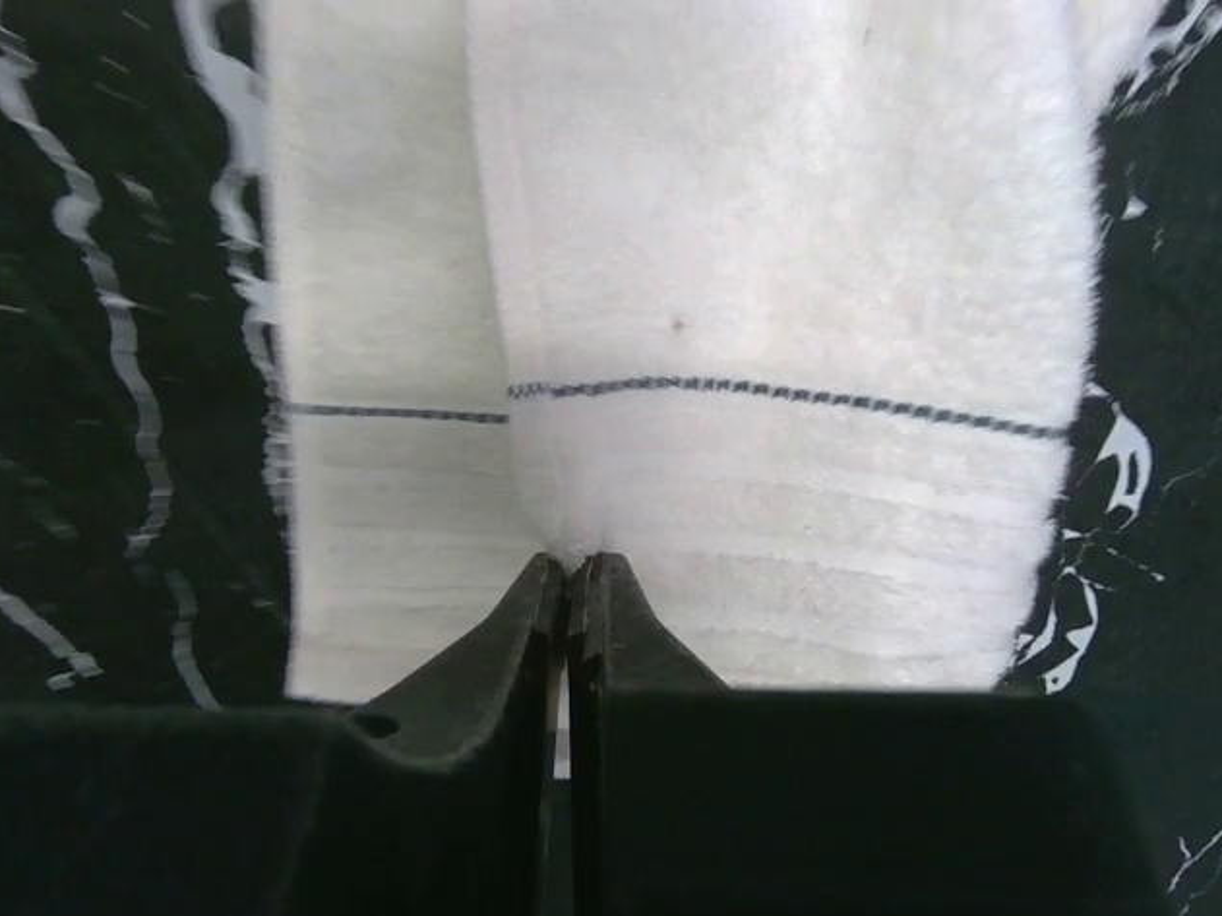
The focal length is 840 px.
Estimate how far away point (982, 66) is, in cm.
14.9
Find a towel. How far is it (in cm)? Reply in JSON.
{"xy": [758, 194], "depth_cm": 15.8}
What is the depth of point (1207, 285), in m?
0.174
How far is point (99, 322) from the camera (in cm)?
16.4
